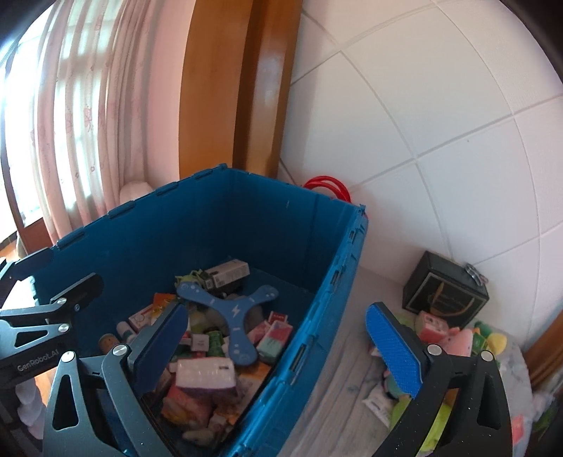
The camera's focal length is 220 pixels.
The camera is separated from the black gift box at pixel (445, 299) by 503 mm.
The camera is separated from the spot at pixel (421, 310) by 554 mm.
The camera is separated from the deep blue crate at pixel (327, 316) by 212 mm.
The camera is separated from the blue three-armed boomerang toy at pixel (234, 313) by 457 mm.
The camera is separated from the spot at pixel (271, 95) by 541 mm.
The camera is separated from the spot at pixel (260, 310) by 499 mm.
